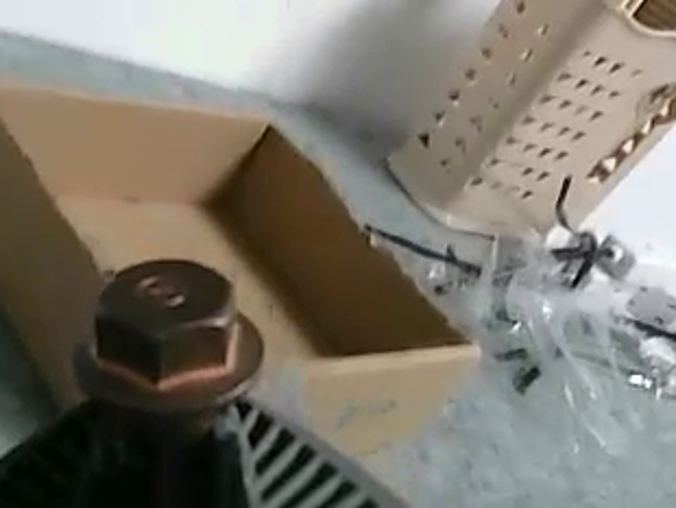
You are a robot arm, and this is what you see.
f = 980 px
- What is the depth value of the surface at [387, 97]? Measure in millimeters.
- Depth: 703 mm.
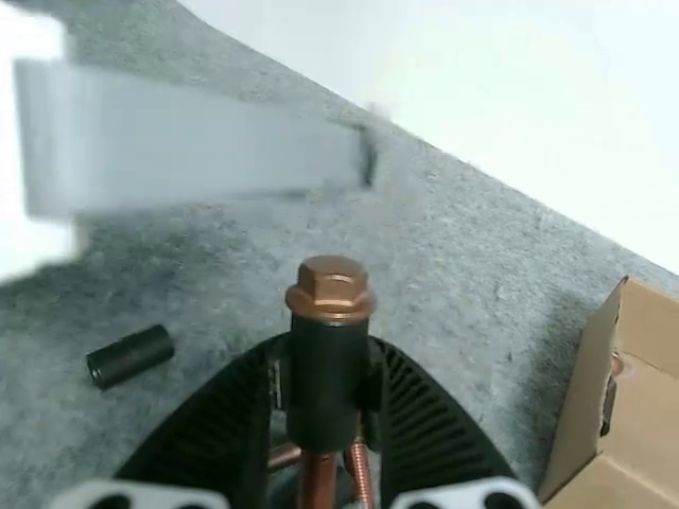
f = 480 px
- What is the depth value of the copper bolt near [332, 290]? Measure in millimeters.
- Depth: 112 mm.
